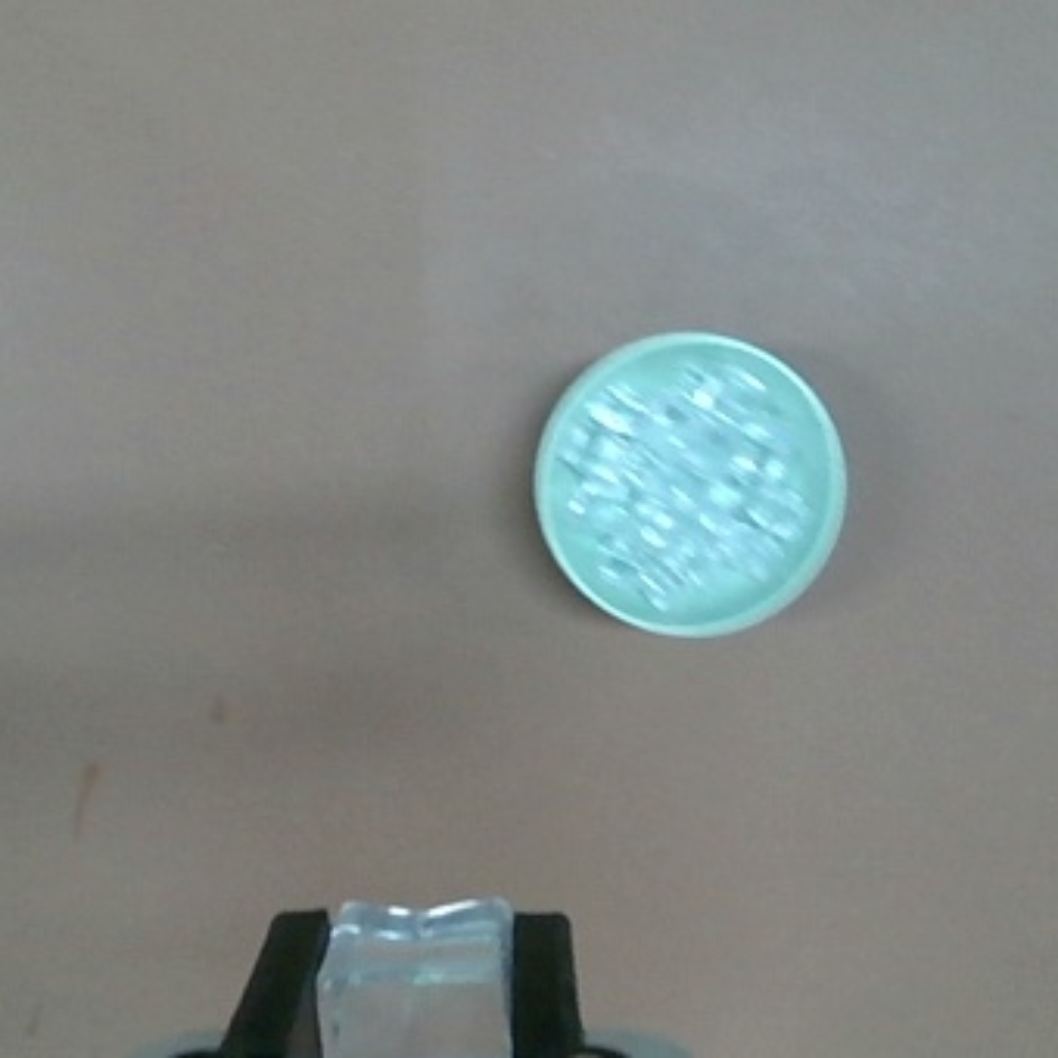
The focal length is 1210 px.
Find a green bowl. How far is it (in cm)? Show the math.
Location: (689, 474)
Opposite edges: (536, 485), (844, 485)
Apparent size = 844 − 536 = 308 px
Physical size ≈ 13.7 cm
Distance = focal length × physical size / apparent size = 1210 × 13.7 / 308 = 53.8 cm
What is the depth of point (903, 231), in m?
0.56
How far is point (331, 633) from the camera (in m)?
0.61
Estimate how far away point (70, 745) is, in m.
0.63
